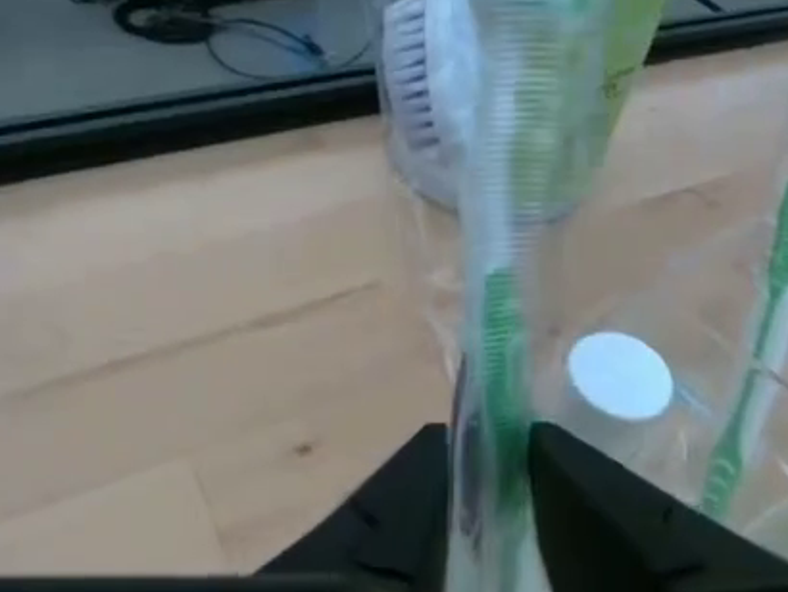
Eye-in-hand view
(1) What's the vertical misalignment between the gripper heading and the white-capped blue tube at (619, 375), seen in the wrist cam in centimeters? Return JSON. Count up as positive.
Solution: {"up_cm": 0.4}
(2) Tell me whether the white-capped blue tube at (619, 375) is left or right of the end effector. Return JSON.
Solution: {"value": "right"}
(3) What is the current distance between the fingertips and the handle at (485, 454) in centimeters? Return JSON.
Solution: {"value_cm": 0.5}
